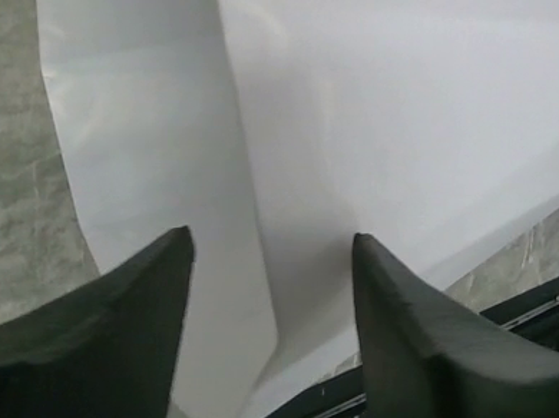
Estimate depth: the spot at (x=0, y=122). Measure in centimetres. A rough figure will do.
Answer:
28
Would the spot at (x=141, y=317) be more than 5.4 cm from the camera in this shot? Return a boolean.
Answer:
true
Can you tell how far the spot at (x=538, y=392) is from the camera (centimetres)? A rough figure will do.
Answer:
4
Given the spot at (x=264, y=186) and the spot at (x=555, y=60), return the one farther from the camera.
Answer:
spot at (x=555, y=60)
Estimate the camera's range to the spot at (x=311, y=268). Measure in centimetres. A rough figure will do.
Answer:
15
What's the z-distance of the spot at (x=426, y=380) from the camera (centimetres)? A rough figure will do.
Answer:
7
